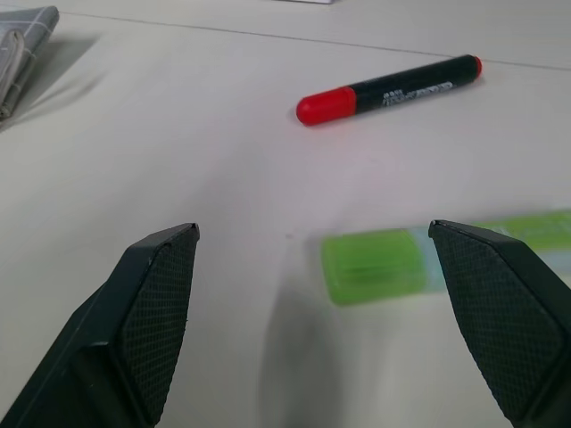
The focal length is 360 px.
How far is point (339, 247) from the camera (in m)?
0.145
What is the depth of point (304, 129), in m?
0.207
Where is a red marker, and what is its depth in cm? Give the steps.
Position in the image: (379, 93)
Opposite edges: (385, 75), (393, 105)
Span in pixels = √((393 − 385)² + (105 − 75)²) = 31 px
Actual span ≈ 1.8 cm
Distance = focal length × actual span ÷ span in pixels = 360 × 1.8 ÷ 31 = 20.9 cm
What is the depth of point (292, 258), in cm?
15.2
